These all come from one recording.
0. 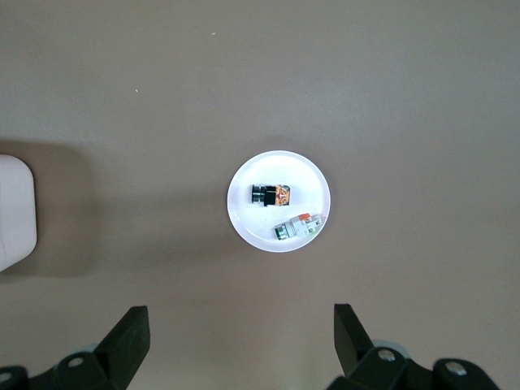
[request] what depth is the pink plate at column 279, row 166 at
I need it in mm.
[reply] 569mm
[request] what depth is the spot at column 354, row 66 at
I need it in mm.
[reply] 545mm
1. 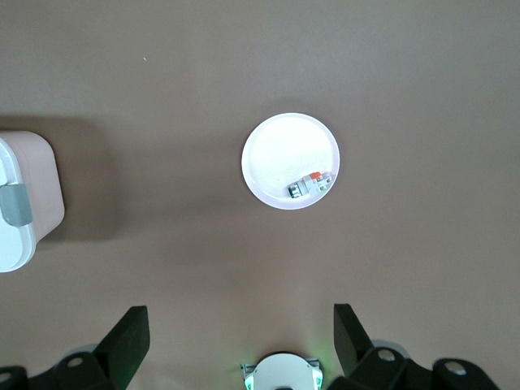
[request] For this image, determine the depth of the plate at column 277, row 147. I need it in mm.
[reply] 597mm
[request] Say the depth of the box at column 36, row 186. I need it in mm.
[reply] 530mm
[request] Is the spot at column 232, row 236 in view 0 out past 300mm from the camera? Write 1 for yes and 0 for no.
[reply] 1
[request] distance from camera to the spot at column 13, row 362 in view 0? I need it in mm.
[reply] 636mm
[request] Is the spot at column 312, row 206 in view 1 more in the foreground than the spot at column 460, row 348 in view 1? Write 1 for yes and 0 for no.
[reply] 1
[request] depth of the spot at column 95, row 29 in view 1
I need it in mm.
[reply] 541mm
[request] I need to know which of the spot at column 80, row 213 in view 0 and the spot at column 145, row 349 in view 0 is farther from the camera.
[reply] the spot at column 80, row 213 in view 0
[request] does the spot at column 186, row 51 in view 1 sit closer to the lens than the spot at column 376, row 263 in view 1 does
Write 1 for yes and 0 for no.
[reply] 1
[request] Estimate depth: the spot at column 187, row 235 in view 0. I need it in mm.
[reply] 593mm
